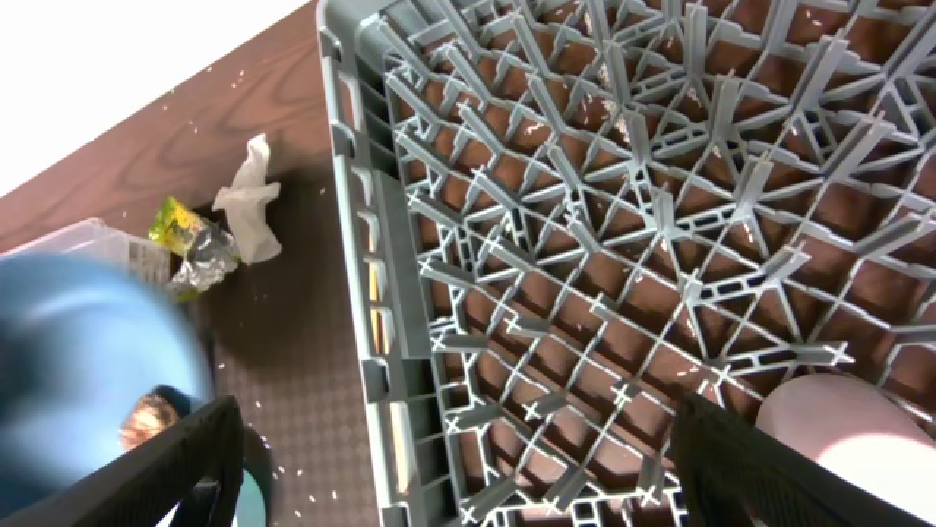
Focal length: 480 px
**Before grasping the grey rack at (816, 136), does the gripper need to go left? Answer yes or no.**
No.

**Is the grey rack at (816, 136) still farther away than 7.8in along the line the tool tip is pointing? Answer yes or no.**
Yes.

